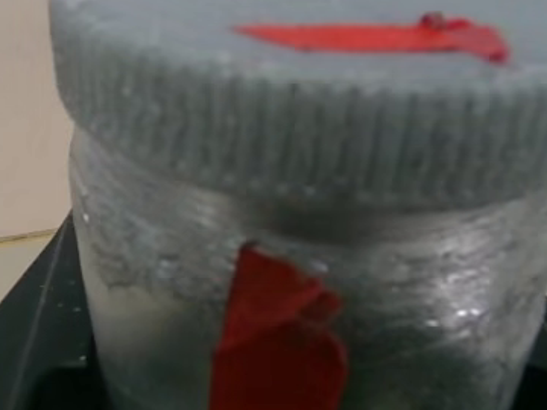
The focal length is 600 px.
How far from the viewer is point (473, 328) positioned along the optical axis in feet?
0.19

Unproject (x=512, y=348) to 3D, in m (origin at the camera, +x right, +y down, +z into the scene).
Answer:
(0.023, 0.014, 0.063)

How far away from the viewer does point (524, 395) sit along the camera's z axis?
6.9cm

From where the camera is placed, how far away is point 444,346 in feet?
0.19

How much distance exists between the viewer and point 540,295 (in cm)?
6.6

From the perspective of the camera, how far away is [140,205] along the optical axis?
54 mm

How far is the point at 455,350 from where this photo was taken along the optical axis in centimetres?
5.9

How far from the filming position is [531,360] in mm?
67

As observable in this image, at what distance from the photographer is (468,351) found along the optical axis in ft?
0.20

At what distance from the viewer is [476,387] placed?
62 mm
